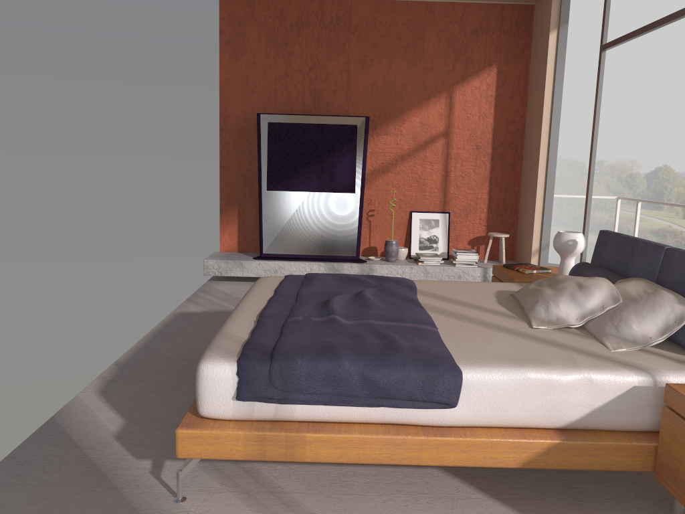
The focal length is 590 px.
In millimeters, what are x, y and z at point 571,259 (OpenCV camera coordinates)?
(1662, 17, 4303)

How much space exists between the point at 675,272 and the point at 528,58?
4.28m

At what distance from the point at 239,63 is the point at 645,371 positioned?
5556mm

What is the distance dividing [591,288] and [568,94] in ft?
70.8

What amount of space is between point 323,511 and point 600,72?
4480 millimetres

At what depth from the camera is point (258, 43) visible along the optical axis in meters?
6.63

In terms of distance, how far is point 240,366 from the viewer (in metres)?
2.35

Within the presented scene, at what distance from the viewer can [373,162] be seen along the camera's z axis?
6.83 m

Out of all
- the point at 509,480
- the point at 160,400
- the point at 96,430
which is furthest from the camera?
the point at 160,400

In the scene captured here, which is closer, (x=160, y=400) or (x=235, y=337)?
(x=235, y=337)

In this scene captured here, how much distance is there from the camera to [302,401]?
7.74 feet

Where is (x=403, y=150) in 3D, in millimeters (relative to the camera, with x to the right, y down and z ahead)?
(695, -1225, 6809)

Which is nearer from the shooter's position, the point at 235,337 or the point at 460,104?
the point at 235,337

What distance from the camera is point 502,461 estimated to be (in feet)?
7.68

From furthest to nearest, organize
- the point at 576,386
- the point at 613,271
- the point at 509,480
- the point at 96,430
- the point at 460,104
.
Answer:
the point at 460,104, the point at 613,271, the point at 96,430, the point at 509,480, the point at 576,386

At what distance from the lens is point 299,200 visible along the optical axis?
6454mm

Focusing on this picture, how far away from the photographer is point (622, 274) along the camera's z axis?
3.60m

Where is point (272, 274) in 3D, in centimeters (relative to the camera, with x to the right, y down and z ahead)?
(-76, 19, 645)

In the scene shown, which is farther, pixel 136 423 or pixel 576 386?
pixel 136 423

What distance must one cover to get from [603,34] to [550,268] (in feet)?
6.94

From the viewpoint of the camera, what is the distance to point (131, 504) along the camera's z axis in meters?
2.34

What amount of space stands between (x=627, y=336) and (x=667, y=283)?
630 millimetres

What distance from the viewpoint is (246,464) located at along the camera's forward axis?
2676 millimetres
